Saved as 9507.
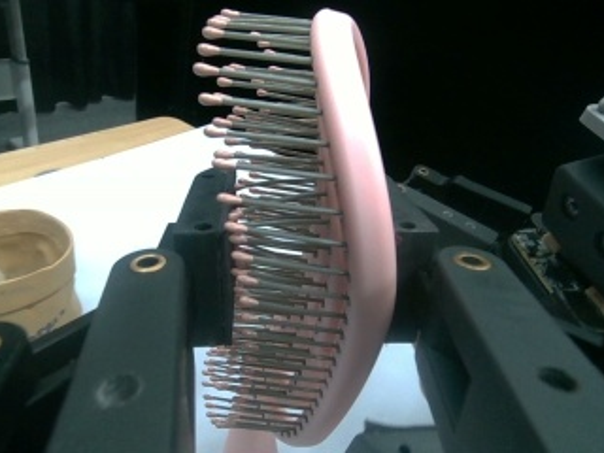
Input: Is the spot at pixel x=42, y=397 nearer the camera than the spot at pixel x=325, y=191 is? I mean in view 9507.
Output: yes
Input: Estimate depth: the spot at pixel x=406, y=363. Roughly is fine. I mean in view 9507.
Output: 328 millimeters
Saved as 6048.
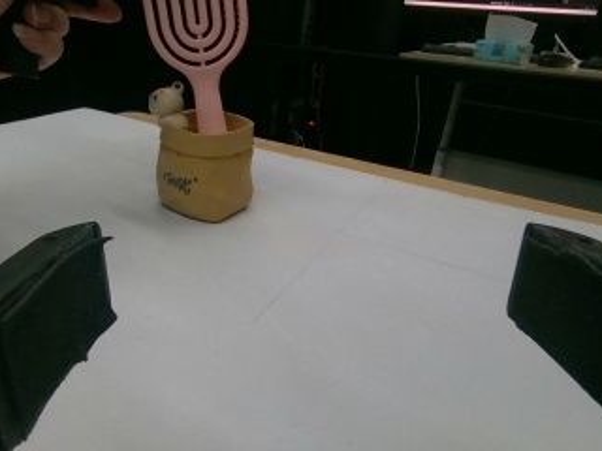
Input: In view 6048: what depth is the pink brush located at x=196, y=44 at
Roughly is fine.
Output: 288 millimeters
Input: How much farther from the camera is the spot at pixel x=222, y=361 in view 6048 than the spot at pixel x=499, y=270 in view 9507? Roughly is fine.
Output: 131 millimeters
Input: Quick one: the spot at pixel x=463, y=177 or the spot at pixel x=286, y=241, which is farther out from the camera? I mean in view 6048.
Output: the spot at pixel x=463, y=177
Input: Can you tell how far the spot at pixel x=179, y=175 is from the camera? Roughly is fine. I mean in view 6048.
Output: 319 millimeters
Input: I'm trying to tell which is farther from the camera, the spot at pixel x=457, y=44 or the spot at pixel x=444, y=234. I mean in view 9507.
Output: the spot at pixel x=457, y=44
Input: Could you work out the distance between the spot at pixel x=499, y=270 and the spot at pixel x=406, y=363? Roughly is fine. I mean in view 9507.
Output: 274 millimeters
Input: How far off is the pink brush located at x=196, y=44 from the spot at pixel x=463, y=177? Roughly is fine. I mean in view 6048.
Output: 1576 millimeters
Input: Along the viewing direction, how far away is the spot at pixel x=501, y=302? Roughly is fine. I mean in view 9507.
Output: 67 millimeters
